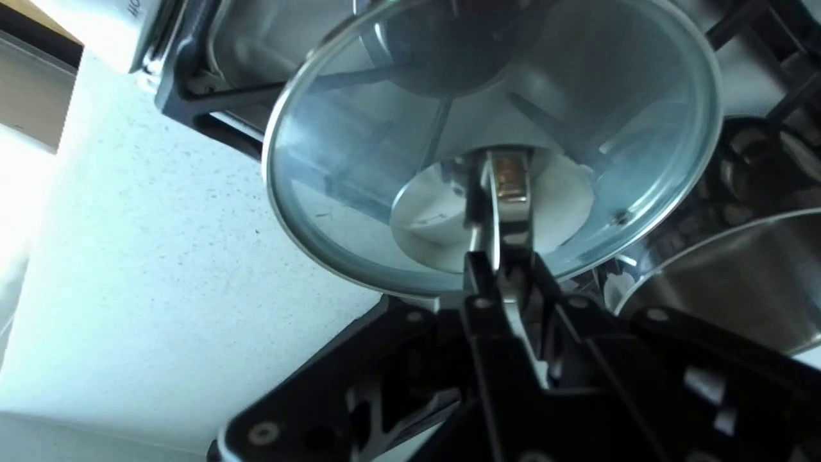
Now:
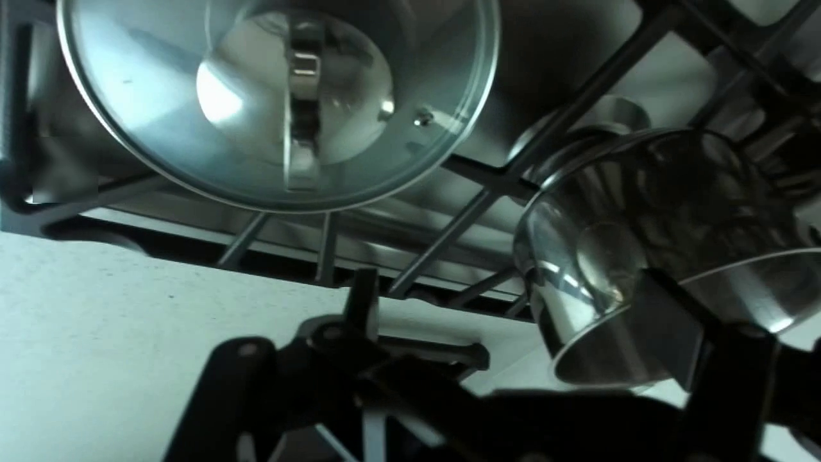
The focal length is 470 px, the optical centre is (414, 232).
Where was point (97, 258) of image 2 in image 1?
[209, 176]
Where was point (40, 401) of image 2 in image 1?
[110, 324]
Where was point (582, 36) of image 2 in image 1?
hidden
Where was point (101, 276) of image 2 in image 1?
[206, 197]
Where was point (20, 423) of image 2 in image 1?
[84, 346]
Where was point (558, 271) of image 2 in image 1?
hidden
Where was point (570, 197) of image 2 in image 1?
hidden
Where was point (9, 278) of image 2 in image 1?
[133, 182]
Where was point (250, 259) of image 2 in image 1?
hidden
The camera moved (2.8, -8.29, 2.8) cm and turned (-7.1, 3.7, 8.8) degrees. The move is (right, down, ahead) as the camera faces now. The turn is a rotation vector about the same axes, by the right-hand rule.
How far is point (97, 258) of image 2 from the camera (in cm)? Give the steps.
Match in image 1: (209, 176)
Lens distortion: small
Without the rotation = (209, 176) rotated by (7.1, -3.7, -8.8) degrees = (156, 150)
Parallax in y = 150 - 258 = -108 px
Pixels from centre = 150 - 232 = -82 px
Depth = (focal length × move down - pixels from centre × move ahead) / parallax = (470 × (-8.29) - (-82) × 2.8) / (-108) = (-3896.3 - (-229.6)) / (-108) = -3666.7 / (-108) = 34.0 cm
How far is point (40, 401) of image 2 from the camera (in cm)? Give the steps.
Match in image 1: (110, 324)
Lens distortion: small
Without the rotation = (110, 324) rotated by (7.1, -3.7, -8.8) degrees = (87, 316)
Parallax in y = 316 - 401 = -85 px
Pixels from centre = 316 - 232 = 84 px
Depth = (focal length × move down - pixels from centre × move ahead) / parallax = (470 × (-8.29) - 84 × 2.8) / (-85) = (-3896.3 - 235.2) / (-85) = -4131.5 / (-85) = 48.6 cm
